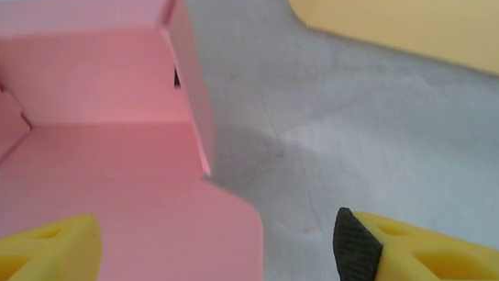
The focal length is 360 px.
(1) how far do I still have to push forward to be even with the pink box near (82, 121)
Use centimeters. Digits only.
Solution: 15
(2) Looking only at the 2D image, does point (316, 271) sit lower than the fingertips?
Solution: yes
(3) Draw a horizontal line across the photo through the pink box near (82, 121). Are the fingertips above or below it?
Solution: below
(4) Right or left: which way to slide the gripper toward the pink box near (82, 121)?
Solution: left
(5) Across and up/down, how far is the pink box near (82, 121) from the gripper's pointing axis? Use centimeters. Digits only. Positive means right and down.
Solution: -9, 6
